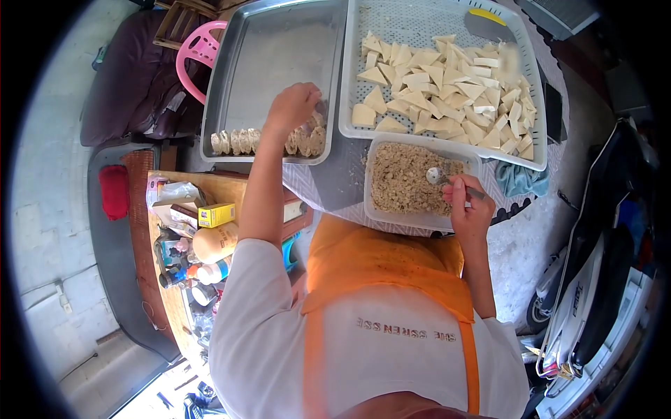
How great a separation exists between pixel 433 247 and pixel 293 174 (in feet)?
1.135

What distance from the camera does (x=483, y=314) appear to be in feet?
1.016

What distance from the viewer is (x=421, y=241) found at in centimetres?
45.1

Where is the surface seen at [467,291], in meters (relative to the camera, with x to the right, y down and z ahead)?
(0.183, 0.102, 0.256)

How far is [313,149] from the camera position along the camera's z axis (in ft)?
1.346

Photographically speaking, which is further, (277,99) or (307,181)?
(307,181)

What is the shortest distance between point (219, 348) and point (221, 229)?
1.596 feet

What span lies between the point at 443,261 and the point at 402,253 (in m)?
0.131

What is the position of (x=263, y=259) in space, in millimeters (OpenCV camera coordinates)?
(-107, 55, 288)

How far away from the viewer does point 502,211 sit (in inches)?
15.07

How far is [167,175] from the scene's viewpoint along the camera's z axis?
0.712 m

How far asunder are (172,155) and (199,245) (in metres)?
0.996

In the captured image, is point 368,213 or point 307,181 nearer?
point 368,213

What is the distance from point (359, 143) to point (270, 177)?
0.641 ft

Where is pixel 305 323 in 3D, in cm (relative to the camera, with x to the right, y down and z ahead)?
(-3.5, 10.8, 20.5)

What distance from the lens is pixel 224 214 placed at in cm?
58.1

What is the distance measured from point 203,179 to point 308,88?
56.4 cm

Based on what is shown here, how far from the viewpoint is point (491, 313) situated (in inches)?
12.46

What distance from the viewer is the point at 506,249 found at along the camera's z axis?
998 millimetres

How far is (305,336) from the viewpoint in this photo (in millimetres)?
189
